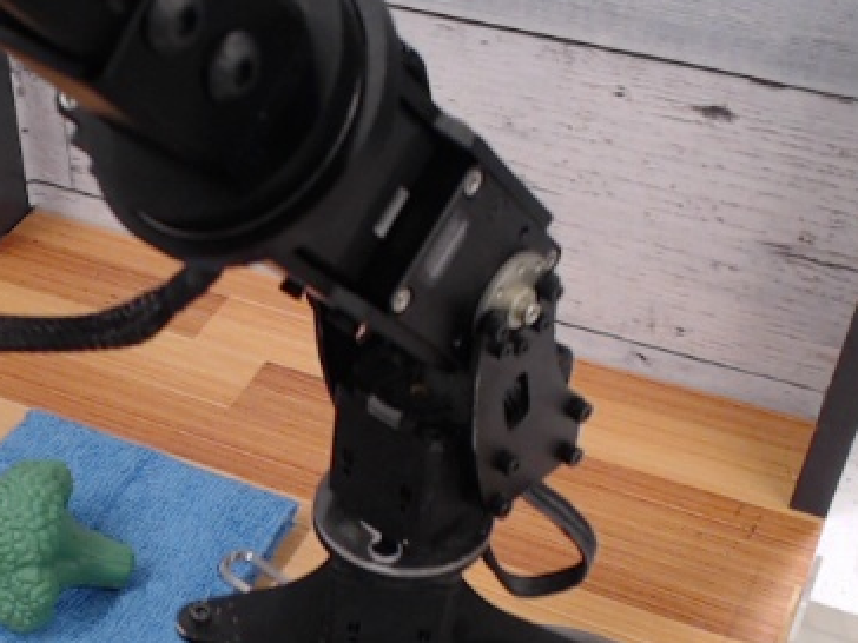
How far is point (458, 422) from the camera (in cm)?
28.5
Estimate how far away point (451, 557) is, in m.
0.305
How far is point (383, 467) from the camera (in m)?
0.298
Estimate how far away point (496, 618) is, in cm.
35.4
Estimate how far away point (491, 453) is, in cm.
28.3
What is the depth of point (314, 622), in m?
0.352
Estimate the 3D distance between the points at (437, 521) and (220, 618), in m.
0.074
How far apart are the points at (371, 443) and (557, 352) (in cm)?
4.2
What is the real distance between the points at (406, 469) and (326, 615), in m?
0.071
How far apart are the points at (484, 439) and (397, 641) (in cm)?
7.1
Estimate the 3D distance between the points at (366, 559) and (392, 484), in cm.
1.8
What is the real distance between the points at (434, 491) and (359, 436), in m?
0.020
